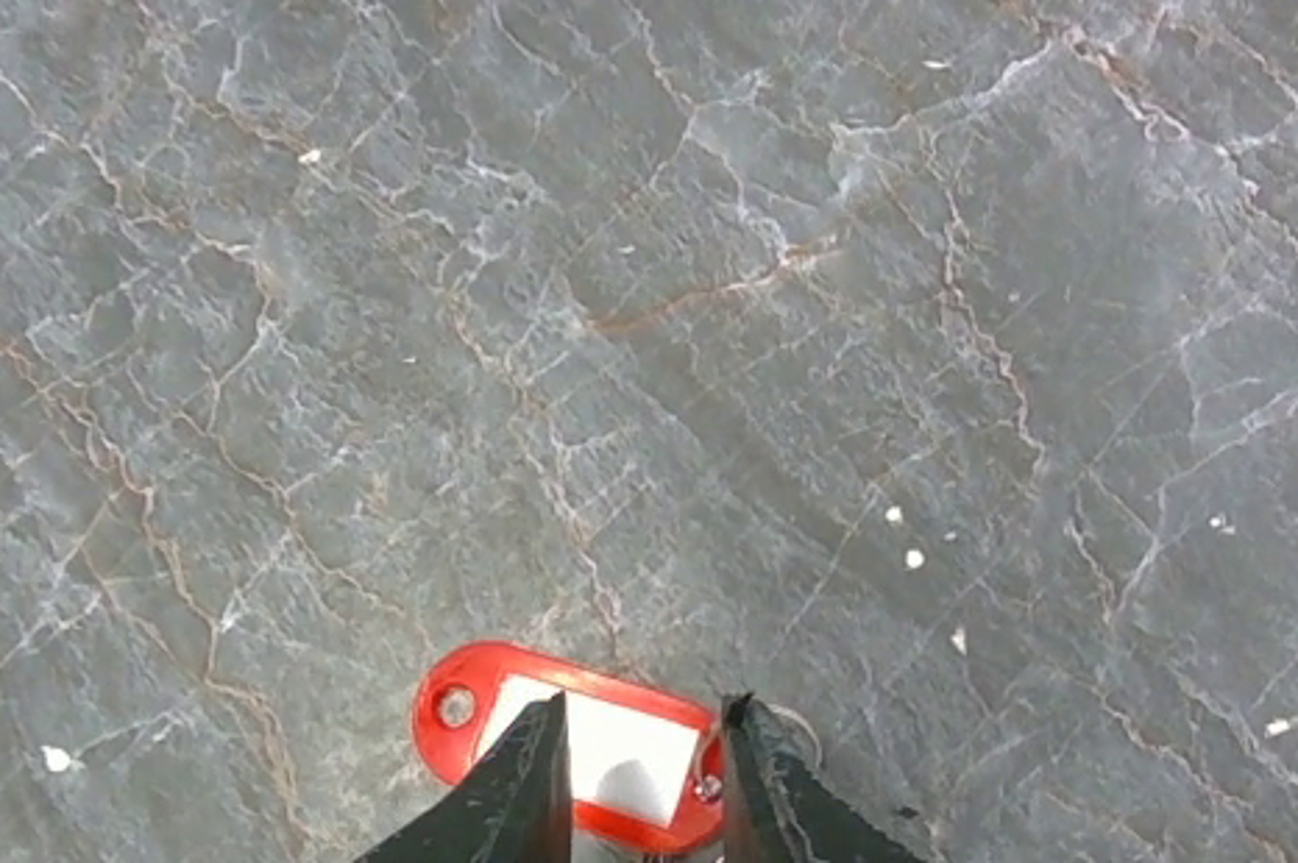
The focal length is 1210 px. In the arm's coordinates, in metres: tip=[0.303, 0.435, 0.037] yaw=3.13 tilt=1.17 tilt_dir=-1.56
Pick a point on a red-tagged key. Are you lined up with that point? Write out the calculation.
Red-tagged key: pixel (642, 744)
Spot straight below the gripper: (653, 750)
Offset right in the picture ≈ -0.002 m
Offset up in the picture ≈ 0.001 m
Picture right, in the arm's axes = (cos(yaw), sin(yaw)) = (cos(3.13), sin(3.13)) = (-1.000, 0.012)
Picture up, in the arm's axes = (-sin(yaw), cos(yaw)) = (-0.012, -1.000)
Move = offset right × picture right + offset up × picture up = -0.002 × (-1.000, 0.012) + 0.001 × (-0.012, -1.000) = (0.002, -0.001) m
Target = tip + move = (0.303, 0.435) + (0.002, -0.001) = (0.305, 0.434) m
Distance to move = √(0.002² + (-0.001)²) = 0.002 m
Lined up (within 0.02 m)? 0.002 < 0.02, so yes
